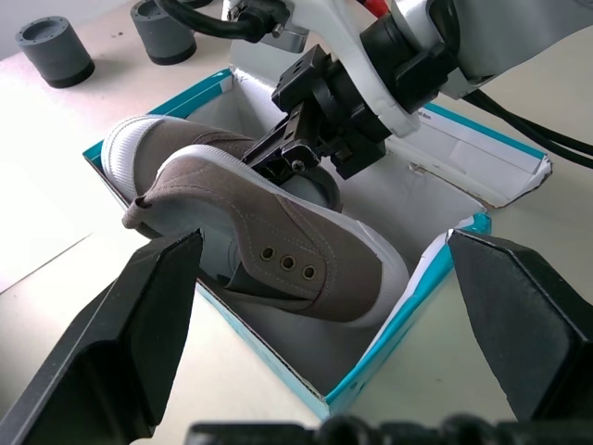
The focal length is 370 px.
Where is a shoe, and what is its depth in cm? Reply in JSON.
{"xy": [309, 261], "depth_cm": 16.3}
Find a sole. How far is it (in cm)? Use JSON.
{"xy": [394, 273], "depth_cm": 18.1}
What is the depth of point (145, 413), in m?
0.068
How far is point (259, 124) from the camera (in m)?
0.282
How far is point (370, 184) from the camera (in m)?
0.232
